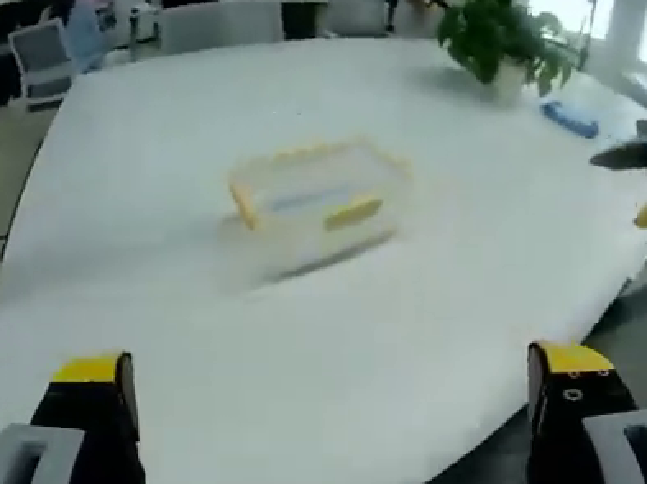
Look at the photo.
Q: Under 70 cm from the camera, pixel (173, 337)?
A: Yes.
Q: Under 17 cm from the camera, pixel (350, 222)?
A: No.
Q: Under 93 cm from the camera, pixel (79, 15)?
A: No.
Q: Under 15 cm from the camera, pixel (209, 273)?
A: No.
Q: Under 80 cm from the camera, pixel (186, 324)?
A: Yes.
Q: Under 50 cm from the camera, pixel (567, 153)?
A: No.
